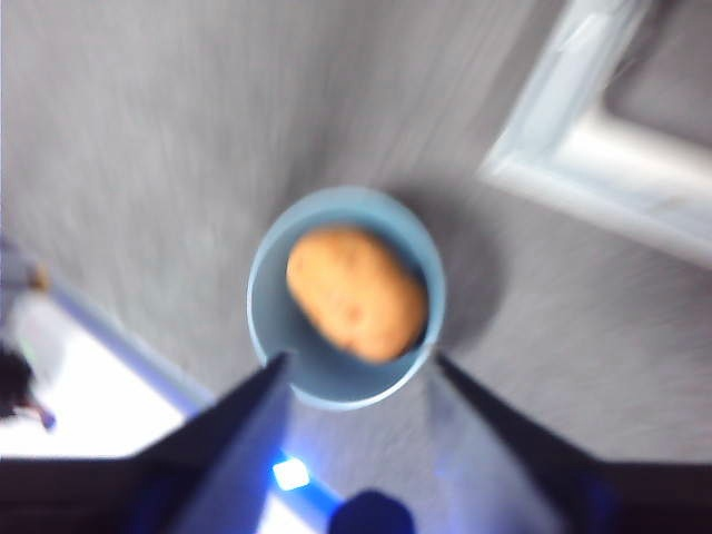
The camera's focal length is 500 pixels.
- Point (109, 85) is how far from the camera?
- The depth is 45.6 centimeters.
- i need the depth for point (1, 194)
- 50.2 centimeters from the camera.
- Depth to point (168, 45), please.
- 43.4 centimeters, roughly.
